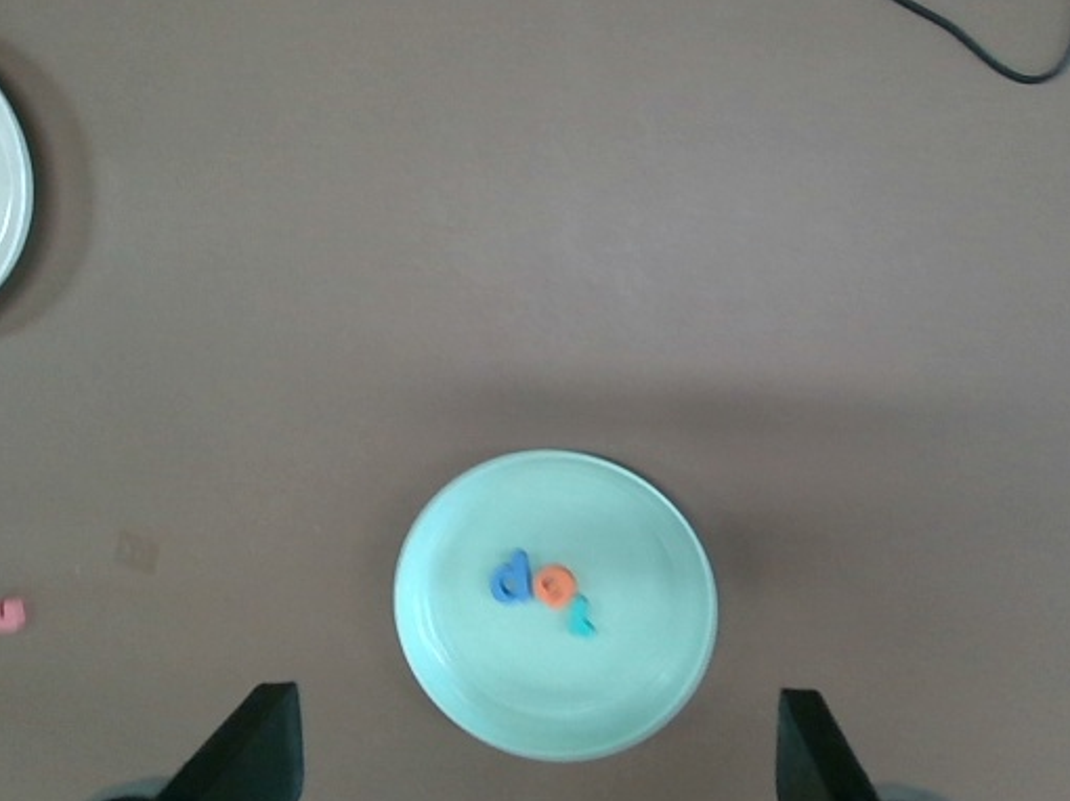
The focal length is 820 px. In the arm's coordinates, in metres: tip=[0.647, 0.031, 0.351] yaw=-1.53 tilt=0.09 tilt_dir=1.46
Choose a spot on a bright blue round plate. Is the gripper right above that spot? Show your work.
Bright blue round plate: at (546, 688)
Where the gripper would land: (630, 452)
Offset right in the image ≈ -0.055 m
Offset up in the image ≈ -0.155 m
Image right, in the arm's axes = (cos(yaw), sin(yaw)) = (cos(-1.53), sin(-1.53)) = (0.041, -0.999)
Image up, in the arm's axes = (-sin(yaw), cos(yaw)) = (0.999, 0.041)
Move = offset right × image right + offset up × image up = -0.055 × (0.041, -0.999) + (-0.155) × (0.999, 0.041) = (-0.157, 0.049) m
Target = tip + move = (0.647, 0.031) + (-0.157, 0.049) = (0.490, 0.080) m
Distance to move = √((-0.157)² + 0.049²) = 0.164 m
Lined up (within 0.02 m)? 0.164 ≥ 0.02, so no
